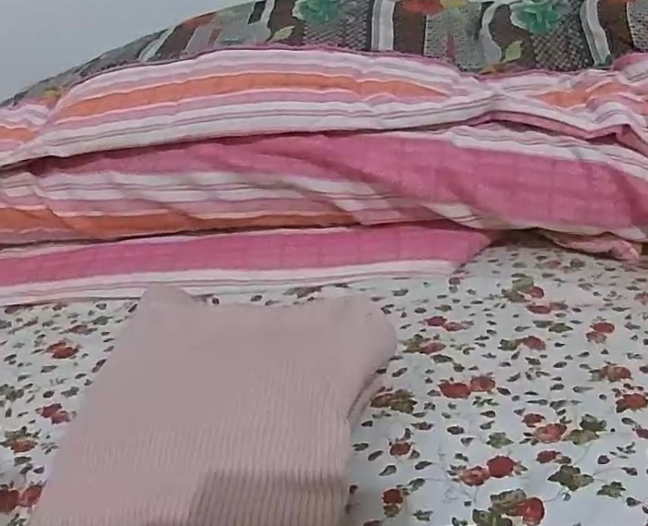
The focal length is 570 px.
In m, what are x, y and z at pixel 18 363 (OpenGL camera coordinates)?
(-0.296, -0.083, -0.489)

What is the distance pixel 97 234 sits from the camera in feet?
2.19

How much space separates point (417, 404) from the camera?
382 millimetres

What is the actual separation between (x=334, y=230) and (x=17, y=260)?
42.1 centimetres

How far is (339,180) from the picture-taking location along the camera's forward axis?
0.60 m

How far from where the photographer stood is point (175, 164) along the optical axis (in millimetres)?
621

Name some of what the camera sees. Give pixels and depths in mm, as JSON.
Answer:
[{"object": "sheet", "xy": [556, 487], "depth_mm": 289}]

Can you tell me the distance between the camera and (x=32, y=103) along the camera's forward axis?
28.76 inches

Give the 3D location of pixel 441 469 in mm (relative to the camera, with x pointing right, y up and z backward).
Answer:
(69, -122, -318)

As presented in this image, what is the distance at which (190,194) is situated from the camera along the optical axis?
0.63m

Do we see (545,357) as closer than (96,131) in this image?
Yes

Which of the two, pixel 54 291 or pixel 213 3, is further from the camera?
pixel 213 3

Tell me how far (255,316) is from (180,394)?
0.331 feet

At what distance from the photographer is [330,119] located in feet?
1.92

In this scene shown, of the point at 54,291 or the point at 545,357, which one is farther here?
the point at 54,291

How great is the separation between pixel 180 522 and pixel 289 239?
40.5cm

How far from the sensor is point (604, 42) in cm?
59.8

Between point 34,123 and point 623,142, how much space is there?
714mm
